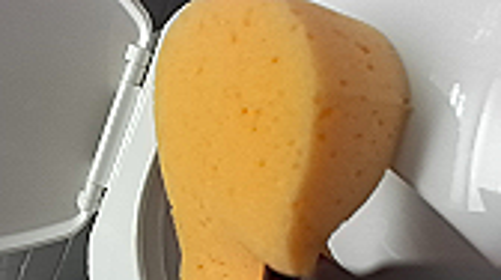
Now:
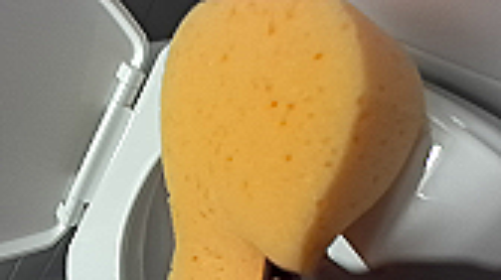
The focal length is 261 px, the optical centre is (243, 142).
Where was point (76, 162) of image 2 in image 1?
[91, 147]
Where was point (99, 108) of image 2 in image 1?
[111, 90]
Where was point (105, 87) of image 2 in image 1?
[115, 69]
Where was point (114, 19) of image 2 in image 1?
[118, 0]
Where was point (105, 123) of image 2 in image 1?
[117, 104]
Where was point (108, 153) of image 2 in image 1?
[121, 132]
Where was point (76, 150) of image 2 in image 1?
[91, 134]
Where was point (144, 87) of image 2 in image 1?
[151, 65]
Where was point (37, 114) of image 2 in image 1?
[52, 98]
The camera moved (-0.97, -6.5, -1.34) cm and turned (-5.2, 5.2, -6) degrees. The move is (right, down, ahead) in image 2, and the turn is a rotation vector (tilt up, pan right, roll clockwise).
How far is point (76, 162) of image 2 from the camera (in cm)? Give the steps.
Match in image 1: (91, 147)
Lens distortion: small
Without the rotation = (91, 147) rotated by (5.2, -5.2, 6) degrees = (58, 105)
Disparity in y = 105 − 162 = -57 px
Pixels from centre = 105 − 142 = -37 px
Depth = (focal length × move down − pixels from centre × move ahead) / disparity = (261 × (-6.5) − (-37) × (-1.34)) / (-57) = (-1696.5 − 49.58) / (-57) = -1746.08 / (-57) = 30.6 cm
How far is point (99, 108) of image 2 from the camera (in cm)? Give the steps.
Match in image 1: (111, 90)
Lens distortion: small
Without the rotation = (111, 90) rotated by (5.2, -5.2, 6) degrees = (84, 45)
Disparity in y = 45 − 108 = -63 px
Pixels from centre = 45 − 142 = -97 px
Depth = (focal length × move down − pixels from centre × move ahead) / disparity = (261 × (-6.5) − (-97) × (-1.34)) / (-63) = (-1696.5 − 129.98) / (-63) = -1826.48 / (-63) = 29.0 cm
